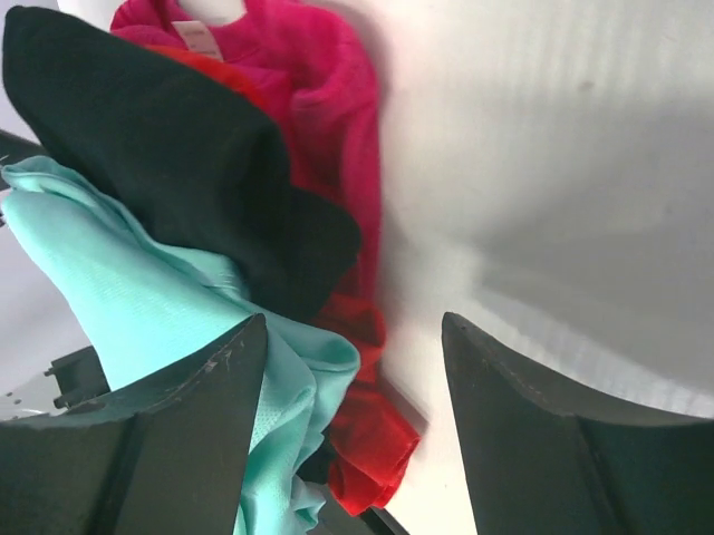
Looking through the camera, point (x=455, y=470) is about 205 mm away.
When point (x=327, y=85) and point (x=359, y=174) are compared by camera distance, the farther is point (x=359, y=174).
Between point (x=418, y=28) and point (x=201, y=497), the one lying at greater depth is point (x=418, y=28).
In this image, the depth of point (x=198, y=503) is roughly 86 mm.
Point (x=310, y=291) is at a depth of 174 mm.
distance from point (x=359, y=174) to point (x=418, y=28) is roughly 54 mm
